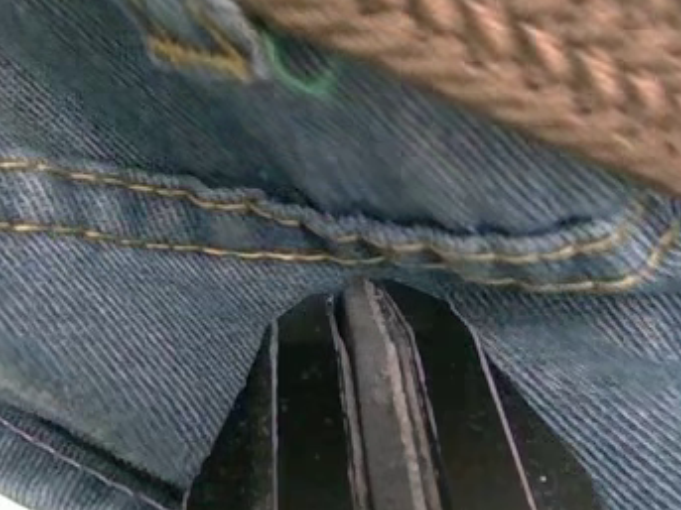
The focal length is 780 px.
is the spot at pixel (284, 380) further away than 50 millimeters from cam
yes

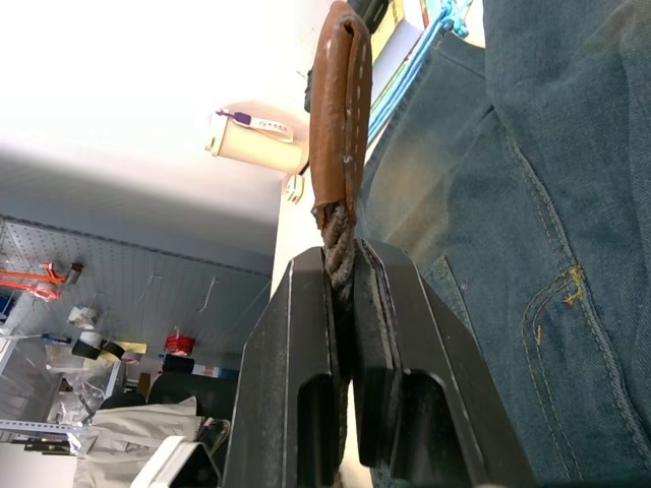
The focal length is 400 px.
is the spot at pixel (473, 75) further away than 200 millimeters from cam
yes

